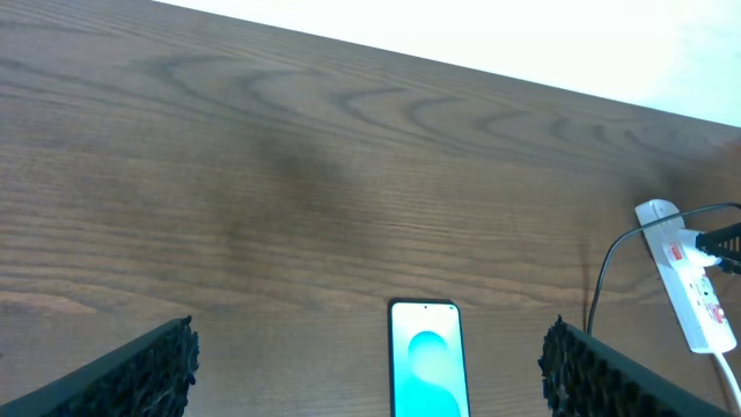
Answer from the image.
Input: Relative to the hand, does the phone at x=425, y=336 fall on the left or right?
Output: Right.
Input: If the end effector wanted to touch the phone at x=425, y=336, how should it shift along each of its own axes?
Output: Right 51 mm, down 199 mm, forward 203 mm.
